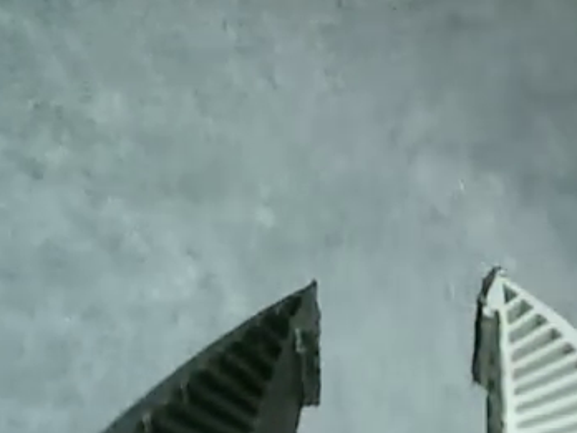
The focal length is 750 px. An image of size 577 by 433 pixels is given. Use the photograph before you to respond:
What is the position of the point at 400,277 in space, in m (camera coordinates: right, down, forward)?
(0.037, 0.021, 0.248)

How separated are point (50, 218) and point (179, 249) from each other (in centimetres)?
4.5

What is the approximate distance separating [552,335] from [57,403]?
201 mm

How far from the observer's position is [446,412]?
0.821 feet

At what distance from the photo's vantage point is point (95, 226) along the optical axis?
0.259m

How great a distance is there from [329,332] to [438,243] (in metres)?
0.048

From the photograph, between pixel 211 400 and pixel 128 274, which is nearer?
pixel 211 400

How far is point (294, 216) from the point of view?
251mm

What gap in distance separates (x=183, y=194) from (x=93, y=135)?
1.40 inches

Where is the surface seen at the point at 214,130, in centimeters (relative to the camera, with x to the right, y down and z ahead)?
(-2.4, -2.9, 25.2)

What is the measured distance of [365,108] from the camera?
0.804 feet

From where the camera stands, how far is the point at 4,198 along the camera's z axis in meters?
0.262

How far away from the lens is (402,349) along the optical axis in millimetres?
250

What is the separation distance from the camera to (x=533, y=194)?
0.241 metres

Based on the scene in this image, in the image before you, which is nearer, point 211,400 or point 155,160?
point 211,400

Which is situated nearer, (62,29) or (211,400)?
(211,400)

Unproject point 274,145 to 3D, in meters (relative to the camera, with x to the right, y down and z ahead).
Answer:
(-0.005, -0.024, 0.250)

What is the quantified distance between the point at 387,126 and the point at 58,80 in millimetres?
110

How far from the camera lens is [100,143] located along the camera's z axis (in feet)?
0.842

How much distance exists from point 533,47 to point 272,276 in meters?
0.114

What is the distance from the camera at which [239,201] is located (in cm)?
25.3
